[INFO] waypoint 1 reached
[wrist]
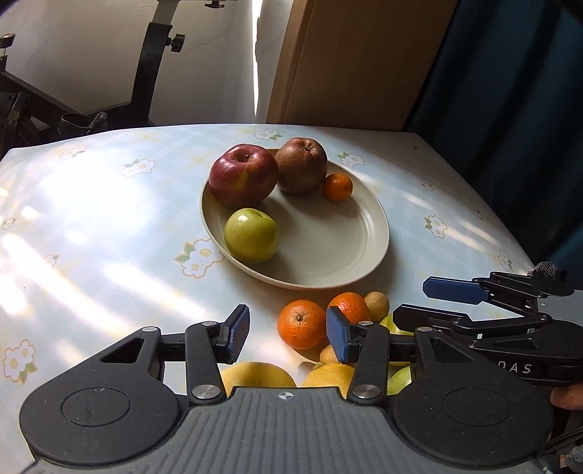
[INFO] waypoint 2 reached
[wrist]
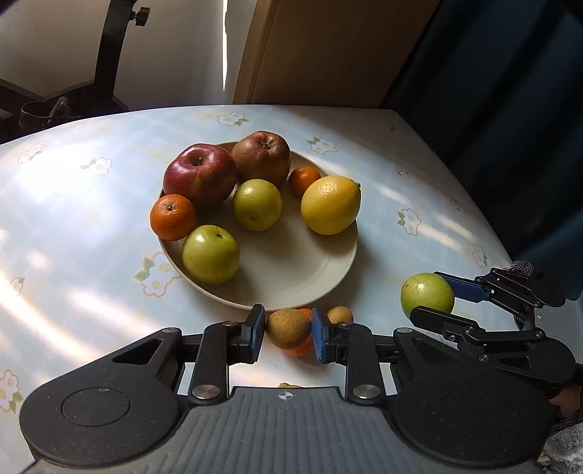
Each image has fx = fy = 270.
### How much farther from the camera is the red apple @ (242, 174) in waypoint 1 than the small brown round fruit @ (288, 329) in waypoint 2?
10.6 cm

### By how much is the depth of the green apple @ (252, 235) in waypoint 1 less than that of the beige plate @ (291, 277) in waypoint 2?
4.0 cm

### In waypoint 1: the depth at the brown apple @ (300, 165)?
27.5 cm

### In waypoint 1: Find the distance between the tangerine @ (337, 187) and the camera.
30.0 cm

